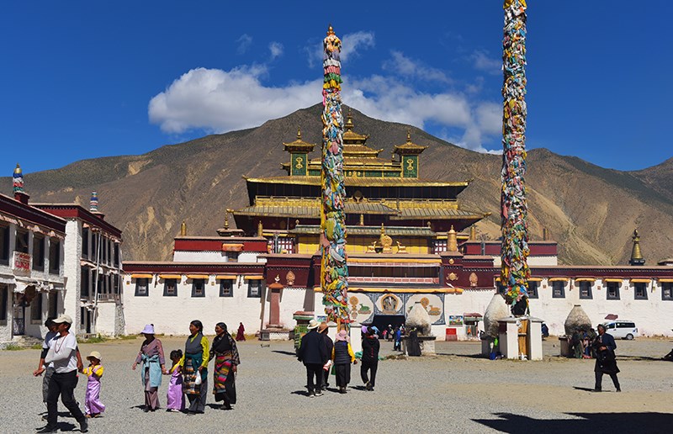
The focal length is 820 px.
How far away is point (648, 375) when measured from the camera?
22.6 m

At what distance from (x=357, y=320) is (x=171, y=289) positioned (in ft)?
37.9

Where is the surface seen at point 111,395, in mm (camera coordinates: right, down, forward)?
(-4486, 3563, 16344)

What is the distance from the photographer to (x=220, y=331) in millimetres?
14195

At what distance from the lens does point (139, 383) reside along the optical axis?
61.5 feet

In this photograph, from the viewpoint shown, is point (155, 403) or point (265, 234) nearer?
point (155, 403)

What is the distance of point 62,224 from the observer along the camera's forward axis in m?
38.3

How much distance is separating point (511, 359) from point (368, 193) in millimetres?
35787

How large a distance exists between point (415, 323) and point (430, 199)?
1305 inches

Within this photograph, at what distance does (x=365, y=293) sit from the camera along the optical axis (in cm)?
4569

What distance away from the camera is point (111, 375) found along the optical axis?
2089 cm

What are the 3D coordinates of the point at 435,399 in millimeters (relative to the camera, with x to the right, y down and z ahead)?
(1935, 3581, 16047)

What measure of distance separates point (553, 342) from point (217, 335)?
3253 centimetres

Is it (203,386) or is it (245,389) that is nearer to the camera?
(203,386)

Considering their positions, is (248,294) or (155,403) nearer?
(155,403)

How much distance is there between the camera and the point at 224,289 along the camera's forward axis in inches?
1909

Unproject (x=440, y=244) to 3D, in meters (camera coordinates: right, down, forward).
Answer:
(7.51, 1.98, 59.28)

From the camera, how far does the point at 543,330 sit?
47281 millimetres

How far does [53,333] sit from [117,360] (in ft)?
46.6

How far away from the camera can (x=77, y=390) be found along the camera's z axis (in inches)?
674

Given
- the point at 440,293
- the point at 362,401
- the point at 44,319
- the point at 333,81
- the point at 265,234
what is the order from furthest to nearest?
1. the point at 265,234
2. the point at 440,293
3. the point at 44,319
4. the point at 333,81
5. the point at 362,401

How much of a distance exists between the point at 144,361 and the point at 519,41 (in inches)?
844

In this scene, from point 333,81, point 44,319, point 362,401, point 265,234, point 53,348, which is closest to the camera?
point 53,348
